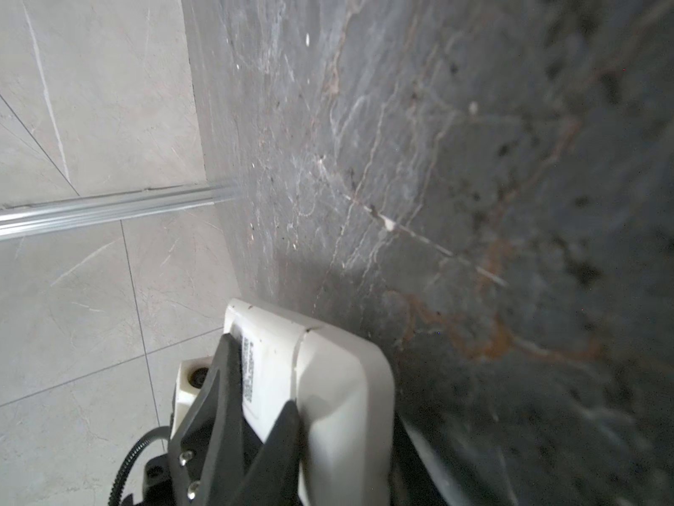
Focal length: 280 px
Seen from the camera, the printed label at (249, 372) lies at a depth of 13.2 cm.
Between point (534, 462) and point (30, 69), the more distant from the lens is point (30, 69).
The nearer to the camera, of point (339, 109) and point (342, 456), is point (342, 456).
In camera coordinates, point (157, 412) has a depth of 48.3 cm.
